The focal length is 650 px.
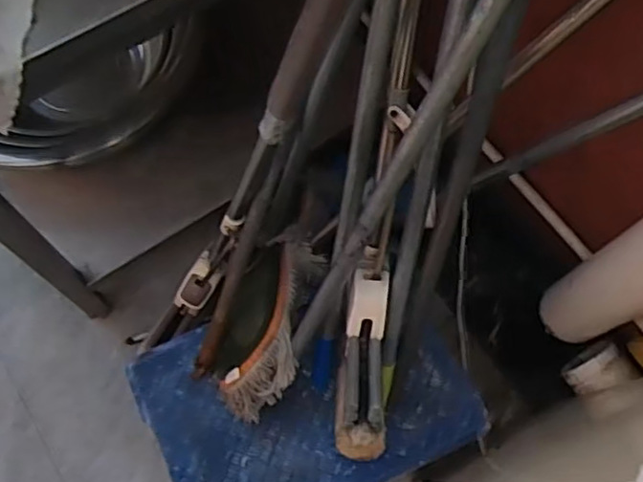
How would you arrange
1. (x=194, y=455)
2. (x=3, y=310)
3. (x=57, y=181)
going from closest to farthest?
(x=194, y=455), (x=57, y=181), (x=3, y=310)

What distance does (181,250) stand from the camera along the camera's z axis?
1.249 metres

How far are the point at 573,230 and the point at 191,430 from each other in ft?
2.388

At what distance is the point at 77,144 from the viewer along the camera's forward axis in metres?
1.161

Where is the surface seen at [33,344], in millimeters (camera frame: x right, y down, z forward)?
(-561, 203, 1242)

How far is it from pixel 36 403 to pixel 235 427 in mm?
434

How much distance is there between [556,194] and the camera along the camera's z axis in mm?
1127

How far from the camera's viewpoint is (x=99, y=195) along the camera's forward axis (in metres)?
1.164

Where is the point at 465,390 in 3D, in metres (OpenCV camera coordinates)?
(0.235, 0.245, 1.083)

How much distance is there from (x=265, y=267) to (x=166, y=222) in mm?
274

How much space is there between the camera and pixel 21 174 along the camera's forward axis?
1095 mm

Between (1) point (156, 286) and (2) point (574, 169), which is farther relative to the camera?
(1) point (156, 286)

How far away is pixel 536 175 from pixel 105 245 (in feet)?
2.520

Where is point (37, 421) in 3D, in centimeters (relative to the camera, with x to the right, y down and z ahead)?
(-54.1, 34.4, 121.8)

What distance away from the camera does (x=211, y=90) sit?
124.1cm

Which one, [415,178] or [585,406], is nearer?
[415,178]

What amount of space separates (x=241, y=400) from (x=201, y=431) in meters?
0.143

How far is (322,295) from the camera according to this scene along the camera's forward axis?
2.794ft

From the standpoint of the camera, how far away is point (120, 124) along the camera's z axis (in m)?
1.212

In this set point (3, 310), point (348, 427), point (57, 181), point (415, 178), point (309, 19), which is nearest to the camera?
point (309, 19)

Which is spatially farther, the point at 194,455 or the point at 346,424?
the point at 194,455

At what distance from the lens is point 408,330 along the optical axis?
3.007 ft

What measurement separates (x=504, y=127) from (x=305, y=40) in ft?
2.092
